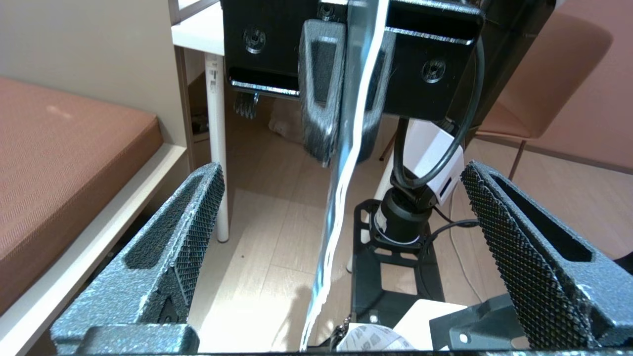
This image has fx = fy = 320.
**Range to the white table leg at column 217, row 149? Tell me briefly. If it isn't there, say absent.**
Around 0.86 metres.

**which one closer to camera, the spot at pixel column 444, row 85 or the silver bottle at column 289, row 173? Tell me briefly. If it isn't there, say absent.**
absent

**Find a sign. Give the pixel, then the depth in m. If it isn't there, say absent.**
absent

